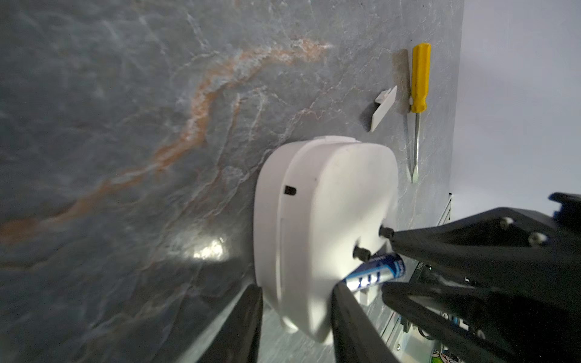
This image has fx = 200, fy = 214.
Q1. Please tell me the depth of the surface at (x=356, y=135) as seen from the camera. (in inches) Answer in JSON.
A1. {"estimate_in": 6.4}

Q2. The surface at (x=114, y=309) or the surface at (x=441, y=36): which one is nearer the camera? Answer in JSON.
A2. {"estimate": "surface at (x=114, y=309)"}

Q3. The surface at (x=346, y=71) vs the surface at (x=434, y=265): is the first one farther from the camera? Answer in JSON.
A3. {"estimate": true}

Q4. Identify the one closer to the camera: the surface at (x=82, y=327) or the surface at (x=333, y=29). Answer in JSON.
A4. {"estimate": "surface at (x=82, y=327)"}

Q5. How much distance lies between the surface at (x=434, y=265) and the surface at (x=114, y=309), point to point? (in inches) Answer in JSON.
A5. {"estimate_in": 5.7}

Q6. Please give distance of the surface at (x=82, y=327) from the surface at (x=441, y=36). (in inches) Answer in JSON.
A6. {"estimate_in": 18.5}

